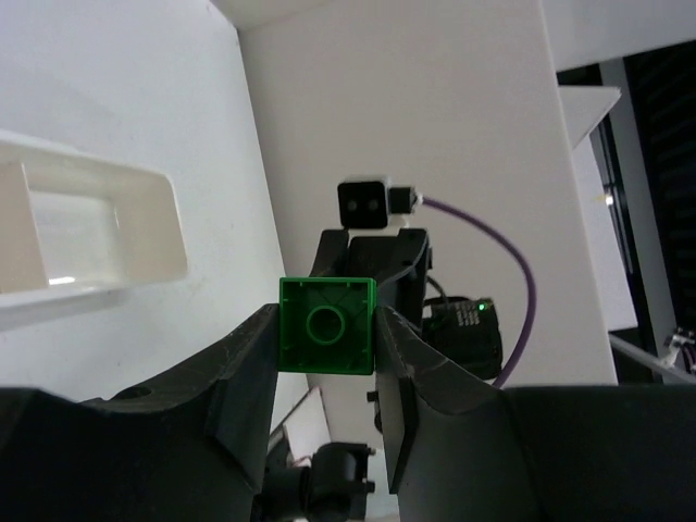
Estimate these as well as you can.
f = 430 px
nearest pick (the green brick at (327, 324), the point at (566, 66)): green brick at (327, 324)
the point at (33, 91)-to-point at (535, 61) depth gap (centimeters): 40.0
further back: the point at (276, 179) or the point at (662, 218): point at (662, 218)
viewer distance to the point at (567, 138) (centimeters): 72.9
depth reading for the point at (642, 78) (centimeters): 327.8
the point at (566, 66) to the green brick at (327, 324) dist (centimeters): 154.0
